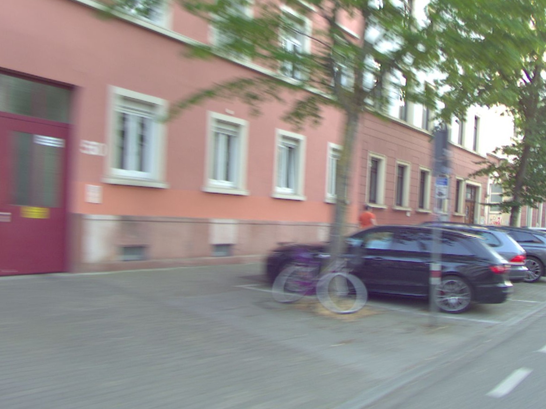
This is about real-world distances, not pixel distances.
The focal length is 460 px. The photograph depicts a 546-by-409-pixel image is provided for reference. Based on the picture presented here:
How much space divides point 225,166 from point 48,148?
4.74 m

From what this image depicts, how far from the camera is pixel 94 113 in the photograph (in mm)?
9244

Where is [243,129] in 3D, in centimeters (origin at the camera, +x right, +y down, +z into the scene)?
(-78, -189, 1227)

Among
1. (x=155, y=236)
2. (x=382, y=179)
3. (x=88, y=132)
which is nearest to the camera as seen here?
(x=88, y=132)

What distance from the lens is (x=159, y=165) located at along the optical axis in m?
10.4

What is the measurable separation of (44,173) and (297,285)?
5.83 m

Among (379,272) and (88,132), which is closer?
(379,272)

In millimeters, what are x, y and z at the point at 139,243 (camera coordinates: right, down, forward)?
(-2896, 810, 10007)

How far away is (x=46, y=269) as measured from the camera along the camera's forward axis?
877 centimetres

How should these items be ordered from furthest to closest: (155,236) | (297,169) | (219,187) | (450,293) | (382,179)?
(382,179)
(297,169)
(219,187)
(155,236)
(450,293)

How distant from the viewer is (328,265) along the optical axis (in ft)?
24.3

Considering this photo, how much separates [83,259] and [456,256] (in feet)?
22.9

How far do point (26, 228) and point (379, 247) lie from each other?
21.3 feet

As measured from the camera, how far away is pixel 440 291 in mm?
8206

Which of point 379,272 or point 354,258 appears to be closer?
point 354,258

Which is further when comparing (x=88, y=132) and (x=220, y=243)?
(x=220, y=243)

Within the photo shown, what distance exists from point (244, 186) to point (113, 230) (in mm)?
3944

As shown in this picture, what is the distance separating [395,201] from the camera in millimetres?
18720

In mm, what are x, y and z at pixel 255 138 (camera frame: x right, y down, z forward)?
(-458, -1710, 12634)

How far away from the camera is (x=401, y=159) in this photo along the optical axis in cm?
1908

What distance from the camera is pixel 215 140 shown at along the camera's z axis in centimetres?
1223

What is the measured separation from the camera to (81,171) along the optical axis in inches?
357

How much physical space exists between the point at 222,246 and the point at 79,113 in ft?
15.5
